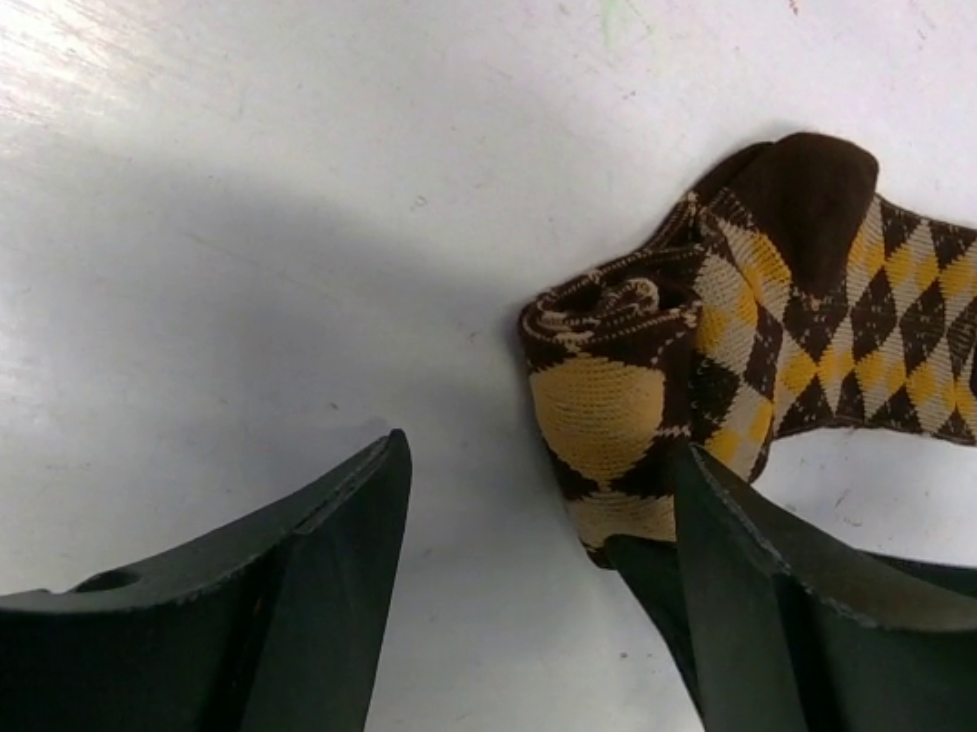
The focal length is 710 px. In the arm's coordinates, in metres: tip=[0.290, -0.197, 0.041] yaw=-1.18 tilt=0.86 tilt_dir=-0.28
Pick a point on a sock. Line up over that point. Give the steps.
Sock: pixel (792, 304)
Going straight down, the gripper lands at: (471, 417)
Error right in the picture ~ 0.095 m
Error up in the picture ~ 0.023 m
Picture right, in the arm's axes = (cos(yaw), sin(yaw)) = (cos(-1.18), sin(-1.18)) = (0.381, -0.925)
Picture up, in the arm's axes = (-sin(yaw), cos(yaw)) = (0.925, 0.381)
Move = error right * picture right + error up * picture up = 0.095 * (0.381, -0.925) + 0.023 * (0.925, 0.381) = (0.057, -0.079) m
Goal = tip + move = (0.290, -0.197) + (0.057, -0.079) = (0.347, -0.276) m
Length of the move = sqrt(0.057**2 + (-0.079)**2) = 0.097 m
Lined up before the move (within 0.02 m)? 0.097 >= 0.02, so no
